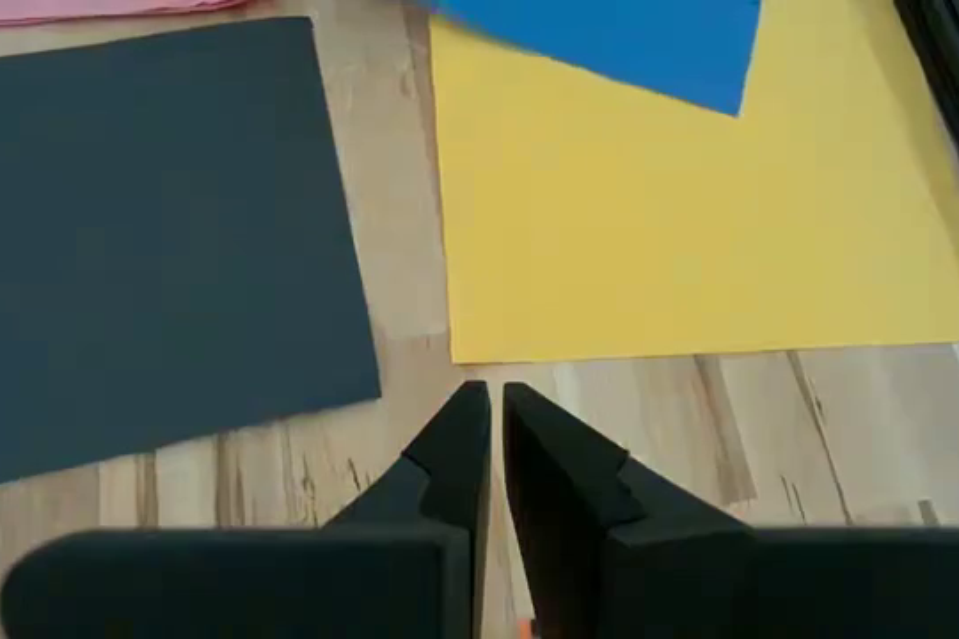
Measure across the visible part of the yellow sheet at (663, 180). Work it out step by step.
Physical size ≈ 29.0 cm
Opposite edges: (441, 192), (926, 167)
Size in pixels = √((926 - 441)² + (192 - 167)²) = 486 px
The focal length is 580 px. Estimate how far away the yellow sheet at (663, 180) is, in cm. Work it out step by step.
Depth = focal length × physical size / size in pixels = 580 × 29.0 / 486 = 34.6 cm
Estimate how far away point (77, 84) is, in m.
0.32
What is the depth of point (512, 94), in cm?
33.4
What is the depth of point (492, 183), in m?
0.32
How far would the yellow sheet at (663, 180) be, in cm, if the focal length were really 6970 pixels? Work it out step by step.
Depth = focal length × physical size / size in pixels = 6970 × 29.0 / 486 = 415.9 cm
